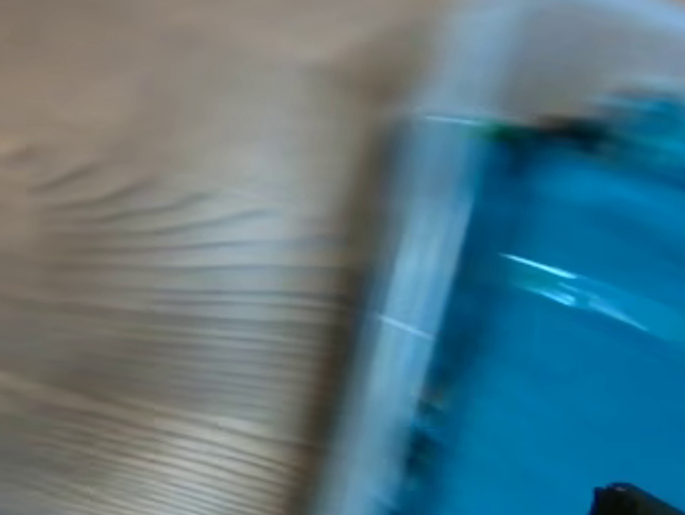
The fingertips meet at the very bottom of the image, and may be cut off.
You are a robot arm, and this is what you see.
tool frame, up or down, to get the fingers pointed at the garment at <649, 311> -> down
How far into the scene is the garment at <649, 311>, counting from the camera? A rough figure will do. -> 26 cm
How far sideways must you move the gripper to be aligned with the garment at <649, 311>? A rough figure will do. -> 15 cm right
